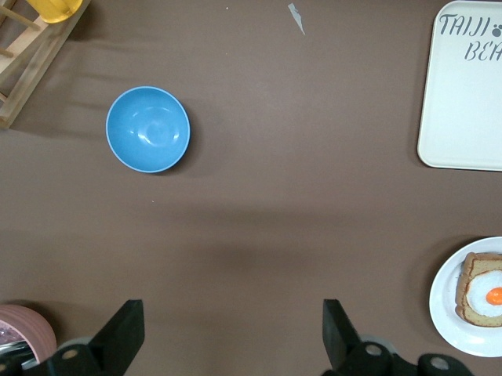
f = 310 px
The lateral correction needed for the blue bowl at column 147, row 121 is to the left.
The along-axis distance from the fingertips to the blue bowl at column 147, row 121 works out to 36.1 cm.
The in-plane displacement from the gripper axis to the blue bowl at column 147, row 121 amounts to 17.0 cm left and 15.0 cm up.
